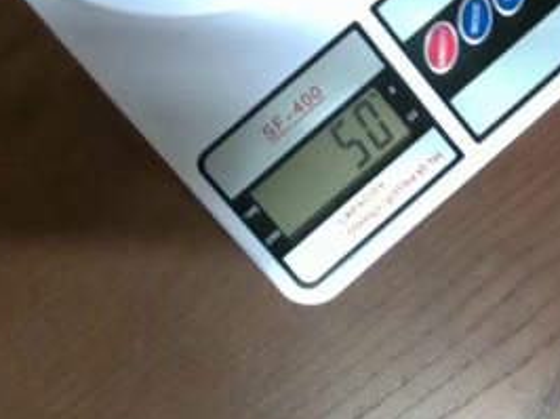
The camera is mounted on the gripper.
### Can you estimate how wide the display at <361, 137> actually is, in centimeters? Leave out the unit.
2

